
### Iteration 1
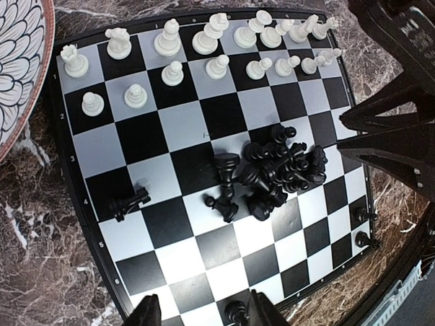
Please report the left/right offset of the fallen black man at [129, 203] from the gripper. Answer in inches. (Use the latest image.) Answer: Left 1.9 inches.
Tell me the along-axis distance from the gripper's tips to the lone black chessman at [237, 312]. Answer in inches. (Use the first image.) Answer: About 2.3 inches.

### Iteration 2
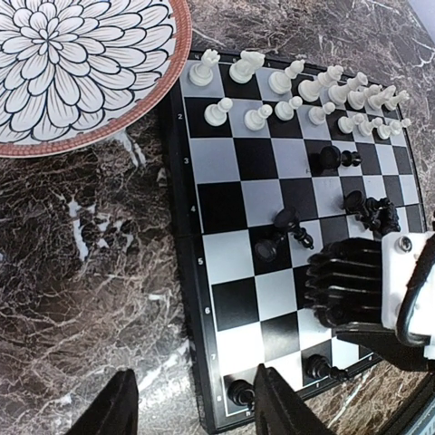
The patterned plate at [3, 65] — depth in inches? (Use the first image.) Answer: About 5.7 inches.

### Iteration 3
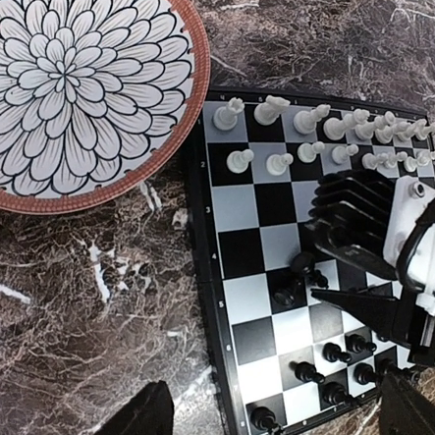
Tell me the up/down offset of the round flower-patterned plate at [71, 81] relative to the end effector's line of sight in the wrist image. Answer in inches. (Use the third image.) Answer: Up 3.8 inches.
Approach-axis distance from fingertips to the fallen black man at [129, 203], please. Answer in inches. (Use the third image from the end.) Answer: About 3.0 inches.
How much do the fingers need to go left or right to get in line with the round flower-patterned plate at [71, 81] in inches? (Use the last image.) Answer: Left 5.6 inches.
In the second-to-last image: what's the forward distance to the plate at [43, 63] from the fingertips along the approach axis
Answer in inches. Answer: About 5.9 inches.
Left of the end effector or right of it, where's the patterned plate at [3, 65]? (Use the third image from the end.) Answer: Left.
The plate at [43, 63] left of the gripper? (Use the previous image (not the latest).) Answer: Yes.
